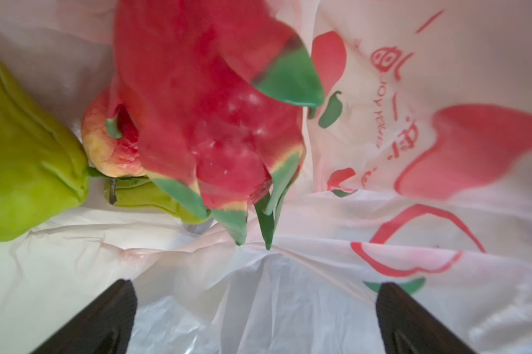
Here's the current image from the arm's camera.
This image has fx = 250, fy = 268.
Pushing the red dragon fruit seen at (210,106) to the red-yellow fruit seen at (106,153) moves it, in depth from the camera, farther
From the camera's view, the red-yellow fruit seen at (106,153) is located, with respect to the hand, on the left.
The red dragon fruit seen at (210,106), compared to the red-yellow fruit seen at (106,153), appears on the right side in the image.
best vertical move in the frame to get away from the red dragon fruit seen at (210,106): down
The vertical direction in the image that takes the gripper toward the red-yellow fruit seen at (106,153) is up.
